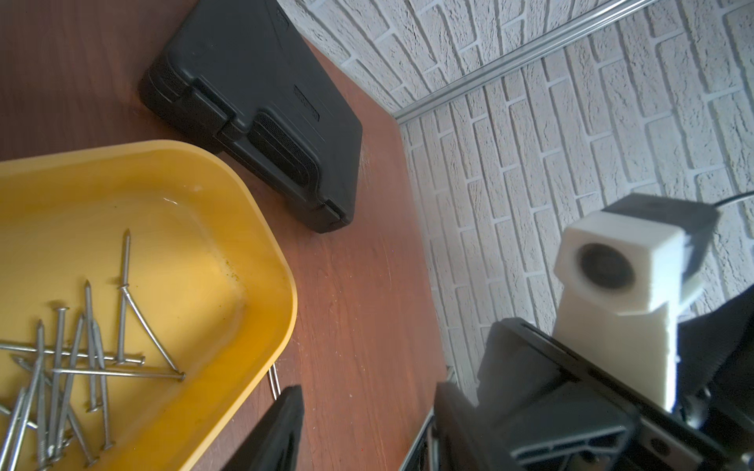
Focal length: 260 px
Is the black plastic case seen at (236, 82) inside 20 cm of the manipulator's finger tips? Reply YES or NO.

NO

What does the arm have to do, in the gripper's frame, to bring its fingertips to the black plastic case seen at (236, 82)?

left by 11.6 cm, up by 10.1 cm, forward by 20.2 cm

